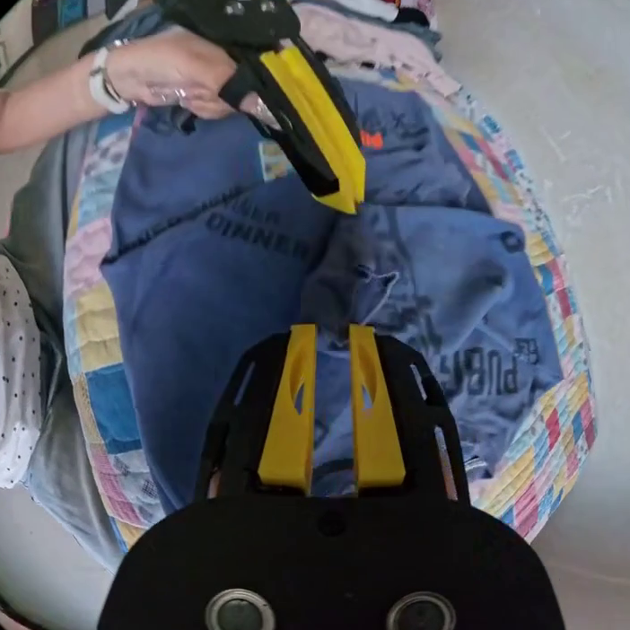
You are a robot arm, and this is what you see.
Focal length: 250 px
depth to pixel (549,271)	15.2 inches
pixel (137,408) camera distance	5.5 inches
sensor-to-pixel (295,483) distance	2.2 inches
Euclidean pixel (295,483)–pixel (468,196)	17.6 inches
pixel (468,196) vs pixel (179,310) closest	pixel (179,310)
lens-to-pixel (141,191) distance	7.4 inches
